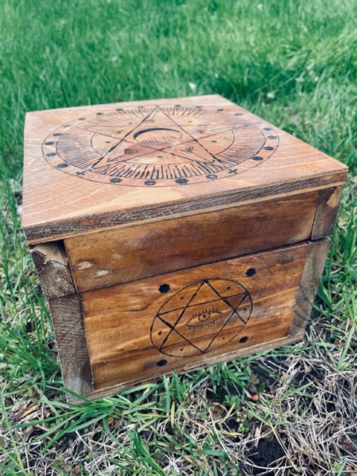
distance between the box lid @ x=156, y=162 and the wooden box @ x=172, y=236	71 mm
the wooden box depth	497 mm
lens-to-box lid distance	535 mm
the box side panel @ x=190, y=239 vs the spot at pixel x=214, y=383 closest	the box side panel @ x=190, y=239
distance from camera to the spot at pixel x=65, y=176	515 mm
